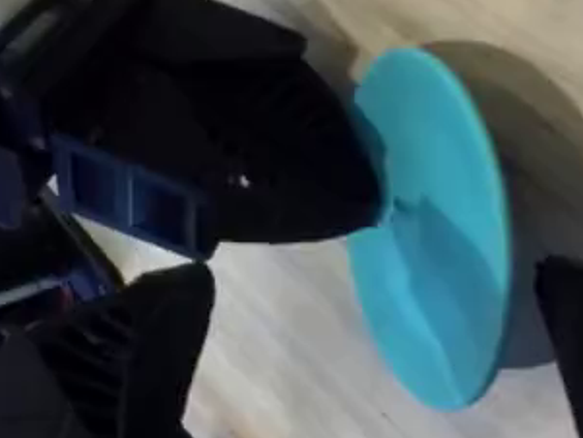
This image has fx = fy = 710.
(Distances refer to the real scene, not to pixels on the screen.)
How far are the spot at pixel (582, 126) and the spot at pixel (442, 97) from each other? They're about 41 mm apart.
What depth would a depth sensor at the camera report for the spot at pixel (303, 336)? About 342 mm from the camera.
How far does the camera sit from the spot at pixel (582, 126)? Roughly 193 mm from the viewpoint.
